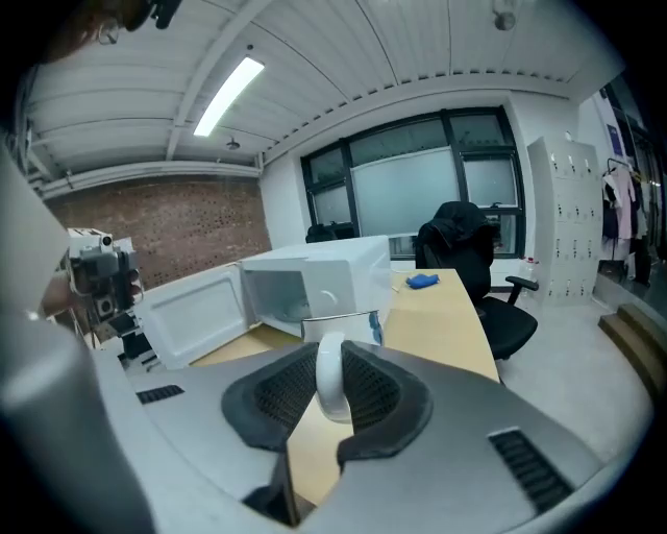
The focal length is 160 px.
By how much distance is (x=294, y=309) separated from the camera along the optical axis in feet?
1.960

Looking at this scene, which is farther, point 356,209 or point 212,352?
point 356,209

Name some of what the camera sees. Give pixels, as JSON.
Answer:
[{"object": "cup", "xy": [352, 325]}]

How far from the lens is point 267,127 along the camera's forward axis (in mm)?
2051

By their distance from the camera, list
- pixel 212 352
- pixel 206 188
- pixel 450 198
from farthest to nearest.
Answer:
pixel 206 188
pixel 450 198
pixel 212 352

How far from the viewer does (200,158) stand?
7.022 ft

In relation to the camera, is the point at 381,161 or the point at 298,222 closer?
the point at 381,161

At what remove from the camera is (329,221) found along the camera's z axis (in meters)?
3.105

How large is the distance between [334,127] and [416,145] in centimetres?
135.3

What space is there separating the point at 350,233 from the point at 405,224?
3.248ft

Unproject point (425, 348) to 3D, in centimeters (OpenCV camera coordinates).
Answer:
(24.0, 21.3, 33.5)

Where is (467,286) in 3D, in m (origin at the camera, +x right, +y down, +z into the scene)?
(0.910, 0.144, 0.850)

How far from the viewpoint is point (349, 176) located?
2565mm

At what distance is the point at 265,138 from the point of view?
233.5 centimetres

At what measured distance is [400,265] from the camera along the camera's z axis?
2.668 meters

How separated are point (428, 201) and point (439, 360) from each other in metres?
2.501

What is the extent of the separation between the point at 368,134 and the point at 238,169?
2473mm

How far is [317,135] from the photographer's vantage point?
2264 mm
